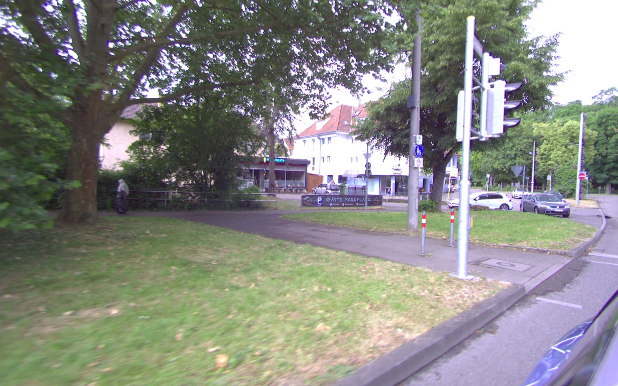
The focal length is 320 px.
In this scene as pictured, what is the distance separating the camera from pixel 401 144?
19296mm

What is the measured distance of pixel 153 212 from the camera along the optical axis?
50.9ft

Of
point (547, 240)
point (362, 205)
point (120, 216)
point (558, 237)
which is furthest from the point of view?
point (362, 205)

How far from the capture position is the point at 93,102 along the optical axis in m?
9.28

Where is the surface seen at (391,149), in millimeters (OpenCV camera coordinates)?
(5394, -2403, 19966)

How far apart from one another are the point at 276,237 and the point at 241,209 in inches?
408

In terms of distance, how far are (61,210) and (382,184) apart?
3980 centimetres

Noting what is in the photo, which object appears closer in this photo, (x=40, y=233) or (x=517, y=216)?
(x=40, y=233)

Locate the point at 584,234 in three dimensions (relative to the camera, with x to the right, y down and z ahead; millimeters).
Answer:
(8937, 1402, 10213)

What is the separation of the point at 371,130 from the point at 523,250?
43.8 ft

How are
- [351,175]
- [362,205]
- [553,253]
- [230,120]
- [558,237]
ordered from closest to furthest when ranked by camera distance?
[553,253] < [558,237] < [230,120] < [362,205] < [351,175]

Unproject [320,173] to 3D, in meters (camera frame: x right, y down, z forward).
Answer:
(2.47, -2.42, 51.10)

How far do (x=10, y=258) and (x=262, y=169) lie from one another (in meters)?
32.7

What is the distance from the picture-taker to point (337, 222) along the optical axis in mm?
12806

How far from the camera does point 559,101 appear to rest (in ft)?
51.4

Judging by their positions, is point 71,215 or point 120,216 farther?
point 120,216

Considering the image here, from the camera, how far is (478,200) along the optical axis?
900 inches

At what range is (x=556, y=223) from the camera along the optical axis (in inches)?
490

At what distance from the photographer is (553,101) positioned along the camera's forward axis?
15.8 m

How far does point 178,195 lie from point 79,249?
1253 centimetres

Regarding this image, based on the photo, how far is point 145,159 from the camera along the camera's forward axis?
18.4 m

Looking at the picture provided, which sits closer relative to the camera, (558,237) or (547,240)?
(547,240)

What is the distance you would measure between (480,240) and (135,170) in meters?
16.8
